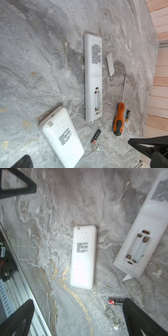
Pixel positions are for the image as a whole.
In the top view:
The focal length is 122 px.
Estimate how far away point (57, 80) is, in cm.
22.3
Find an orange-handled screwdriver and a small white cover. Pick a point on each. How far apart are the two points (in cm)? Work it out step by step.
Orange-handled screwdriver: pixel (118, 119), depth ≈ 39.8 cm
Small white cover: pixel (110, 64), depth ≈ 34.2 cm
Difference across the image ≈ 15.9 cm
Depth difference = 39.8 - 34.2 = 5.6 cm
Distance = sqrt(difference across the image^2 + depth difference^2) = sqrt(15.9^2 + 5.6^2) = 16.9 cm
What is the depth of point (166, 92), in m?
0.770
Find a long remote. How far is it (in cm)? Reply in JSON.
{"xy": [93, 76], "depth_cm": 26.9}
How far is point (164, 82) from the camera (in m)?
0.784
